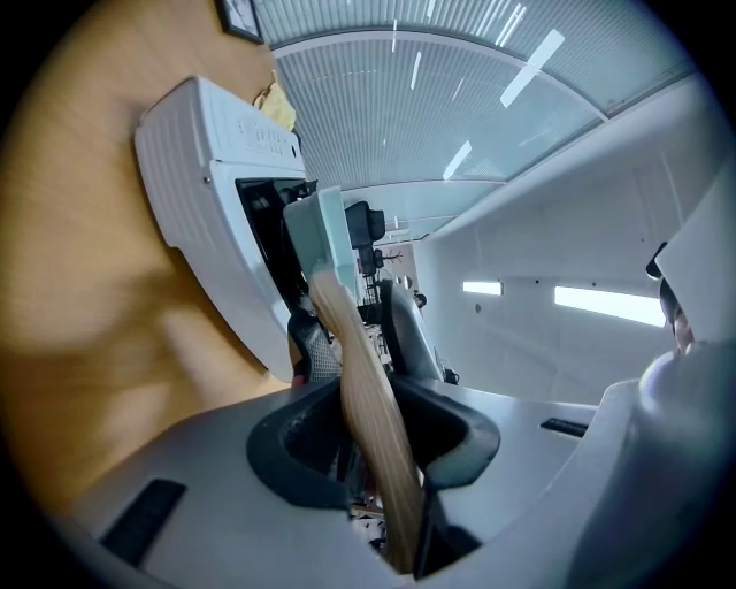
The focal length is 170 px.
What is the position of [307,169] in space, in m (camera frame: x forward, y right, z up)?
(0.898, -0.377, 0.752)

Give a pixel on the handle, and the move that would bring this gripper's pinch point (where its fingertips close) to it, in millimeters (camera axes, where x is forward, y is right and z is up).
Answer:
(368, 414), offset (-40, -8, -2)

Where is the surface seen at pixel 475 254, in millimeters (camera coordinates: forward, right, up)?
(3037, 2061, 738)

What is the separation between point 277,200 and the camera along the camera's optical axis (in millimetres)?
144

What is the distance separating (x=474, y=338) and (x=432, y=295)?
5.084 feet

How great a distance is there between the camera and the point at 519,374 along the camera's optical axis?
98.13 inches

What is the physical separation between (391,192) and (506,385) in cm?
398.7

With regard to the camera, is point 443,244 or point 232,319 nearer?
point 232,319

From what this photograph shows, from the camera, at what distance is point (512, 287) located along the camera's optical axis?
8.111ft

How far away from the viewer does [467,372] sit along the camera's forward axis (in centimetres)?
385.8

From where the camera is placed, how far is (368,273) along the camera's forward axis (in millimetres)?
2949

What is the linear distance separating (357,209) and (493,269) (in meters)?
2.683

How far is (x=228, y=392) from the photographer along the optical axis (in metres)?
0.145

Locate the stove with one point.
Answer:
[200, 161]

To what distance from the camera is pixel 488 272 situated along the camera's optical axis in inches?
112.74

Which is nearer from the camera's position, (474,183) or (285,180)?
(285,180)

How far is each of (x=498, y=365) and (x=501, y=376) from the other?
25.3cm

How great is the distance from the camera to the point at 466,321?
3747mm

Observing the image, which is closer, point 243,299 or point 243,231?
point 243,231

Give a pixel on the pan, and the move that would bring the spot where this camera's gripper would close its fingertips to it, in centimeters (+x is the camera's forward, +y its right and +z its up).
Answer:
[316,235], offset (2.4, -5.1, 10.0)
